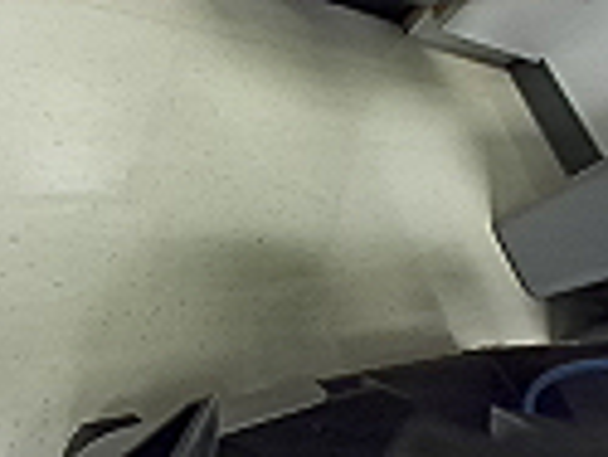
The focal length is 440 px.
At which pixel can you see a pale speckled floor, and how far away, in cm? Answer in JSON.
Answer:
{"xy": [119, 182], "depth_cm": 62.9}

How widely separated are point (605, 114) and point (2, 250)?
59.68 inches

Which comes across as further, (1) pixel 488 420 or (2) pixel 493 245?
(2) pixel 493 245

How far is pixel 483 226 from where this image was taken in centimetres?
106.3

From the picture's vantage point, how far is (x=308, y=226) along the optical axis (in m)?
0.775

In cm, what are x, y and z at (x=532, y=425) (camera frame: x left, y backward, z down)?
(-9.7, -19.4, 8.4)

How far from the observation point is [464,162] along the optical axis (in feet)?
3.759

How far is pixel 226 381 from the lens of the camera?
57.9cm

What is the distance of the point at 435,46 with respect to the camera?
1.355 metres

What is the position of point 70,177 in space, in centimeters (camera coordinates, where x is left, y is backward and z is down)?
(32.3, -59.6, -7.1)

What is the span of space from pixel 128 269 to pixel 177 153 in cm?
21.6

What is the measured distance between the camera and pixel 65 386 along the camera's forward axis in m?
0.487

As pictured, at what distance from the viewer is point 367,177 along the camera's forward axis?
915 millimetres

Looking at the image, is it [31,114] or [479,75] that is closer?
[31,114]

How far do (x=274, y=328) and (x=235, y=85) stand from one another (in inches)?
18.33

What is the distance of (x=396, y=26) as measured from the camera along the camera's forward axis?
1.276 metres

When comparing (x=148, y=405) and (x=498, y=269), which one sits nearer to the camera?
(x=148, y=405)

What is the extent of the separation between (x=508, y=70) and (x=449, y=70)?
0.361m
